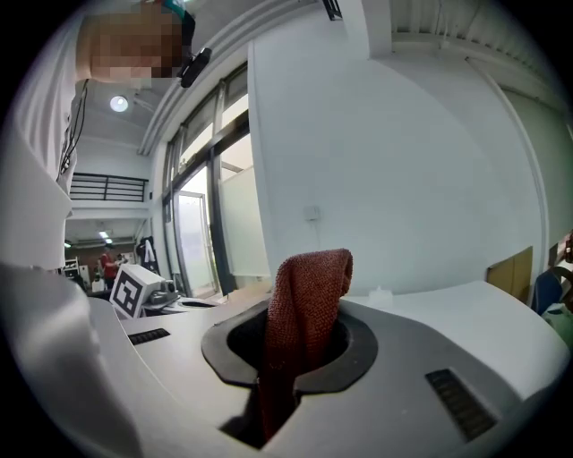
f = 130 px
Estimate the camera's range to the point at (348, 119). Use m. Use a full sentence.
The point at (348, 119) appears at a camera distance of 0.674 m.
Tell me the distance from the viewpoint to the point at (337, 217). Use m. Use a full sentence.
The camera is separated from the point at (337, 217) by 0.745 m.
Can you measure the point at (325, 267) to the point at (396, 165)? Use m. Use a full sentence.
As the crow flies, the point at (325, 267) to the point at (396, 165) is 0.821 m.
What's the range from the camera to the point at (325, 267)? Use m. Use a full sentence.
The estimated depth of the point at (325, 267) from the camera is 0.082 m.
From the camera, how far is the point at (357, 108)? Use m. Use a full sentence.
As far as I can tell, the point at (357, 108) is 0.639 m from the camera.
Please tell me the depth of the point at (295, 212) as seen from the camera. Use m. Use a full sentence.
Seen from the camera, the point at (295, 212) lies at a depth of 0.862 m.
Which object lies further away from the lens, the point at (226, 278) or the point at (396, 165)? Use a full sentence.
As for the point at (226, 278) and the point at (396, 165), the farther away is the point at (226, 278).
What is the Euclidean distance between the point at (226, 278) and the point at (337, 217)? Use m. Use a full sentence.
Measured in 3D, the distance from the point at (226, 278) to the point at (337, 217) is 1.525 m.
